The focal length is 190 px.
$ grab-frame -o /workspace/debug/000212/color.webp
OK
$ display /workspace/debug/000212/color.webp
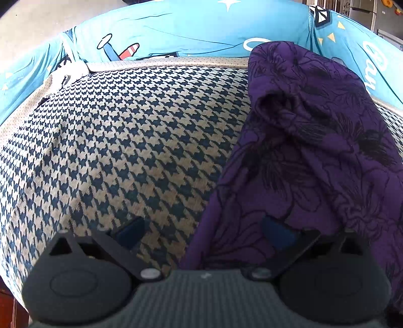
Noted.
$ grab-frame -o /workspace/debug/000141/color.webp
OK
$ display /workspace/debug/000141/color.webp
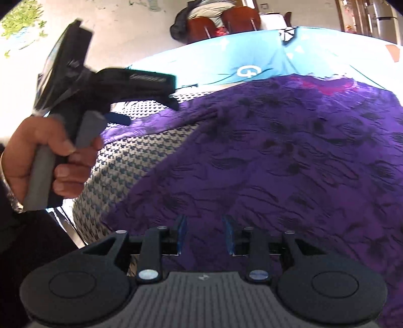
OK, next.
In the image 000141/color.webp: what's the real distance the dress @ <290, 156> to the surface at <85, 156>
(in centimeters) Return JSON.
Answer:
{"value_cm": 25.1}
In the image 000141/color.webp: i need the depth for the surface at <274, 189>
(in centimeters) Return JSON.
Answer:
{"value_cm": 20.7}
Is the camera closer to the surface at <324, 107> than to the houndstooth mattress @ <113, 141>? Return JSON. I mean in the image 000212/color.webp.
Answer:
{"value": true}
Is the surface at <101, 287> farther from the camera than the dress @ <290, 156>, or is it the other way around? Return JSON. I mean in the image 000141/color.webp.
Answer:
{"value": "dress @ <290, 156>"}
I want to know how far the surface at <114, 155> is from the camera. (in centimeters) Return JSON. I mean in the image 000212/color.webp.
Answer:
{"value_cm": 20.6}
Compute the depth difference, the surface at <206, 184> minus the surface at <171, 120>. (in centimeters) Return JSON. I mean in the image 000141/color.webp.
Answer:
{"value_cm": -20.2}
